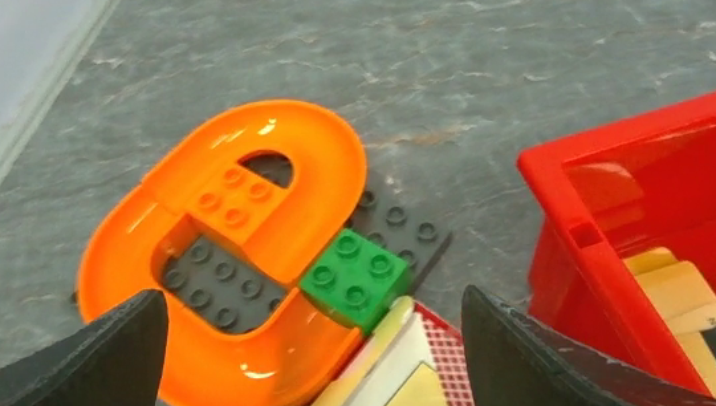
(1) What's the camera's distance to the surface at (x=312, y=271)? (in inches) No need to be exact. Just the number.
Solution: 9
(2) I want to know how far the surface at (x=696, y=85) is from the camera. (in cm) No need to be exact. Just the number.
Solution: 29
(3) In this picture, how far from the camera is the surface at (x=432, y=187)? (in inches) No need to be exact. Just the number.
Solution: 11
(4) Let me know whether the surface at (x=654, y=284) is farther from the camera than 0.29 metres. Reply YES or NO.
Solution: NO
